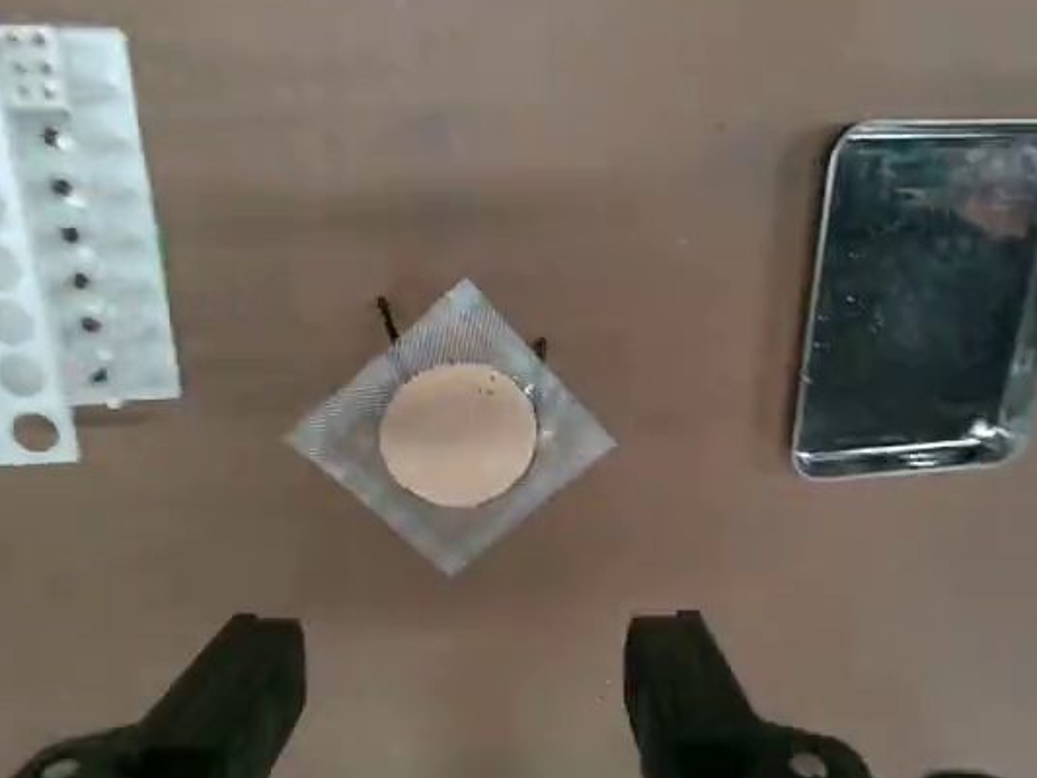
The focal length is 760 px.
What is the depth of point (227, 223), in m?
0.46
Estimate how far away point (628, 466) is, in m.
0.57
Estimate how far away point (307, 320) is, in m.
0.49
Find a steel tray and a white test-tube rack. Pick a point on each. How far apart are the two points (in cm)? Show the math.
Steel tray: at (942, 295), depth ≈ 56.1 cm
White test-tube rack: at (10, 229), depth ≈ 35.8 cm
Offset in the image plane ≈ 56.1 cm
Depth offset = 56.1 − 35.8 = 20.3 cm
Distance = √(offset in the image plane² + depth offset²) = √(56.1² + 20.3²) = 59.7 cm
